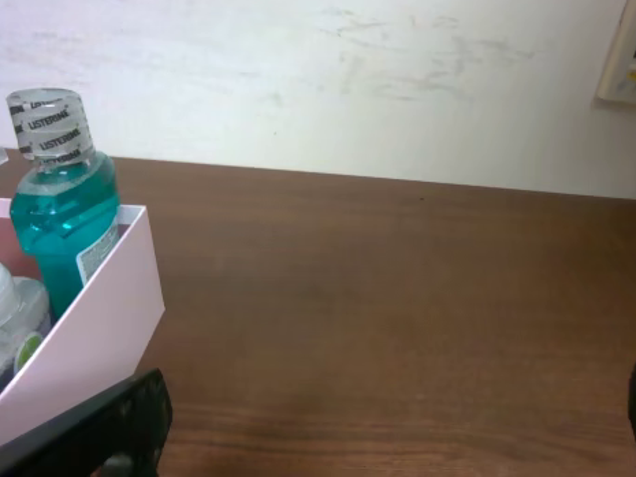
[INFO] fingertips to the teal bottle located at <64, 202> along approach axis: 14 cm
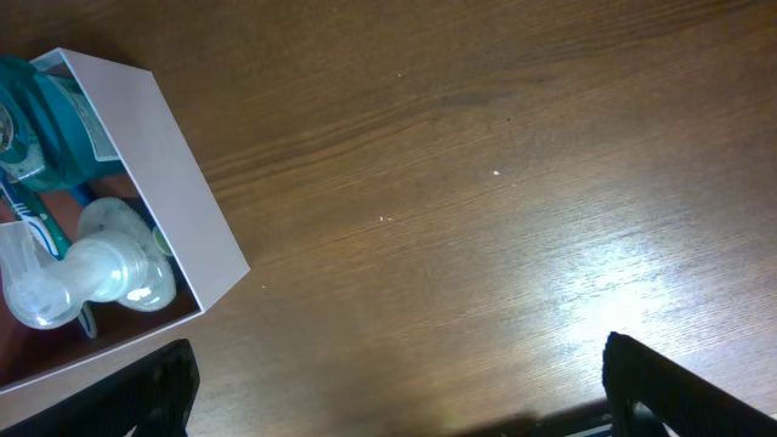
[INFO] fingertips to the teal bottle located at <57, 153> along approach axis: 15 cm
